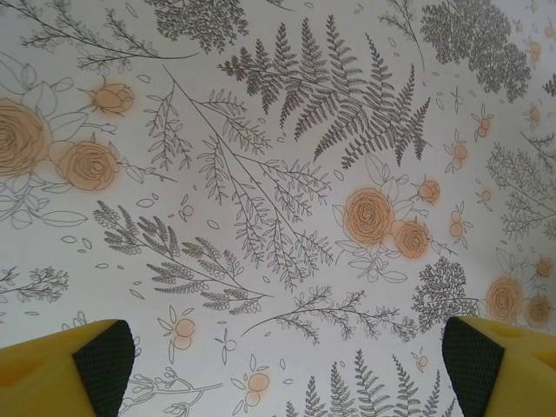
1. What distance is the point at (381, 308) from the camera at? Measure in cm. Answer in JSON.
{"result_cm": 23.8}
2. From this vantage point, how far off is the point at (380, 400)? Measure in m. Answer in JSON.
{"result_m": 0.235}
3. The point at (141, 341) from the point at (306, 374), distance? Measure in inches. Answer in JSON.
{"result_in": 4.1}
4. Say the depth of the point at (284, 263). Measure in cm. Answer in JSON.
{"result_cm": 21.5}
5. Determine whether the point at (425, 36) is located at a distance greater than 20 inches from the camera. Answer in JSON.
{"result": false}
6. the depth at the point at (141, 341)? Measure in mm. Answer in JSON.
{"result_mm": 187}
